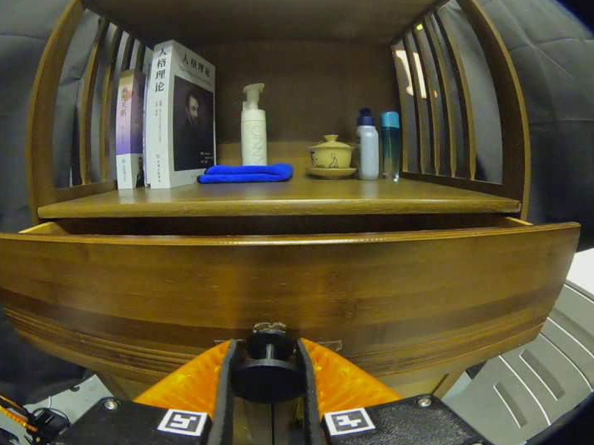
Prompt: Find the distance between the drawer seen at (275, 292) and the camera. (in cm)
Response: 13.8 centimetres

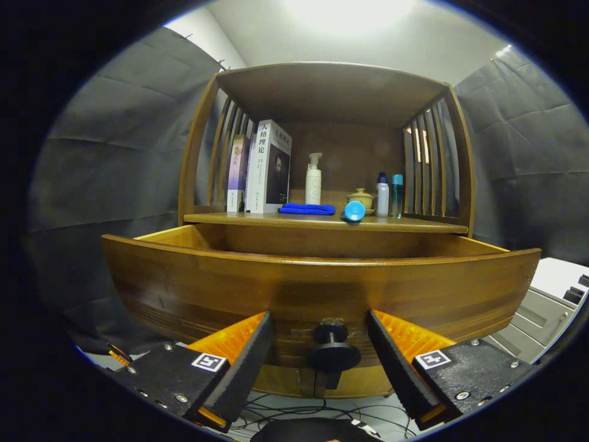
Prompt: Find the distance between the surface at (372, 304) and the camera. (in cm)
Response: 13.2 centimetres

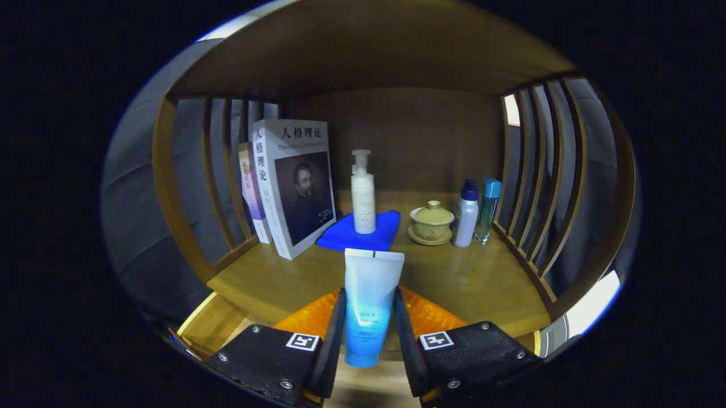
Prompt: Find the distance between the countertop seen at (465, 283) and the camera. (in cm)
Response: 22.4 centimetres

